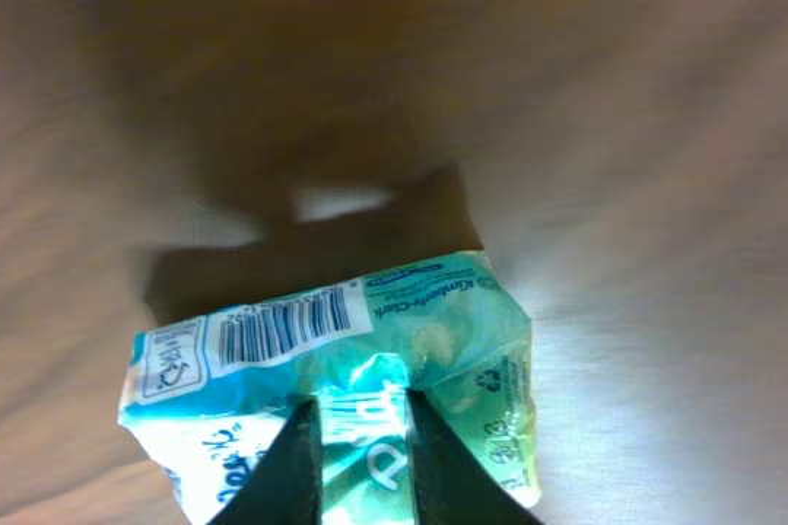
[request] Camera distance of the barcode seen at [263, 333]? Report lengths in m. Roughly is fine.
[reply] 0.09 metres
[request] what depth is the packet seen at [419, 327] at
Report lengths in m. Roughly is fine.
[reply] 0.08 metres
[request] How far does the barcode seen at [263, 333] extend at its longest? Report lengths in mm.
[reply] 26 millimetres
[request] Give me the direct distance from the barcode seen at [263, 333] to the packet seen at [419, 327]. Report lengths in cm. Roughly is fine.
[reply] 3 centimetres
